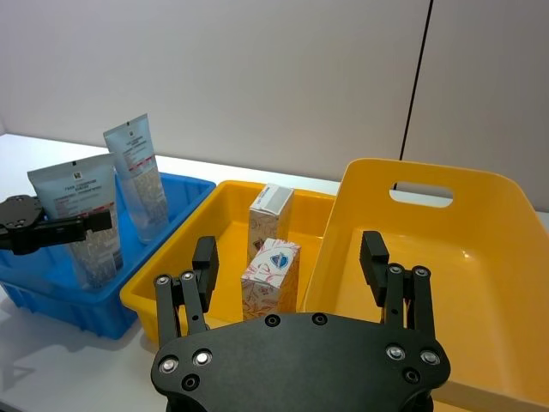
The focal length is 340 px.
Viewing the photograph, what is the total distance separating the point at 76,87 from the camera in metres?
0.707

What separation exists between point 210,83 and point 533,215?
509 mm

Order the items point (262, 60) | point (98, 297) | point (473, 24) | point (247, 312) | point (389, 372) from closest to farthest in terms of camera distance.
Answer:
1. point (389, 372)
2. point (247, 312)
3. point (98, 297)
4. point (473, 24)
5. point (262, 60)

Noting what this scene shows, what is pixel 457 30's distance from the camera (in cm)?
43.3

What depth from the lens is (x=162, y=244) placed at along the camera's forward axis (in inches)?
15.37

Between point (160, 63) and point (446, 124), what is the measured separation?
0.494 m

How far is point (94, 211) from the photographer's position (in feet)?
1.089

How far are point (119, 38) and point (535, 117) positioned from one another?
26.77 inches

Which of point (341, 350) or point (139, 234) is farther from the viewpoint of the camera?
point (139, 234)

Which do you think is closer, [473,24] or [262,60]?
[473,24]

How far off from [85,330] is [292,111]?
0.434 meters

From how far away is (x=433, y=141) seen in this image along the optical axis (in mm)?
522

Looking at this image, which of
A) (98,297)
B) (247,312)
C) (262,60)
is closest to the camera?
(247,312)

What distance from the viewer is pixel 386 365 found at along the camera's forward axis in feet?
0.347

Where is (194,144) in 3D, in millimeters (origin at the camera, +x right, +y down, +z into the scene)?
(-166, -121, 686)

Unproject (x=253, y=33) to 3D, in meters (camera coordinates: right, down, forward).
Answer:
(-0.035, -0.266, 0.521)

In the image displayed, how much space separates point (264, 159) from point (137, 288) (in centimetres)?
37.8

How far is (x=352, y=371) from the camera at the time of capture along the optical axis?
0.345 feet

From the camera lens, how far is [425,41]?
1.478ft

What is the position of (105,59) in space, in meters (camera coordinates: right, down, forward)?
(-0.327, -0.278, 0.642)

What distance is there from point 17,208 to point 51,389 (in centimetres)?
17.7

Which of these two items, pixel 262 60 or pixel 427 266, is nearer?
pixel 427 266

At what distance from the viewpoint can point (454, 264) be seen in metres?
0.441
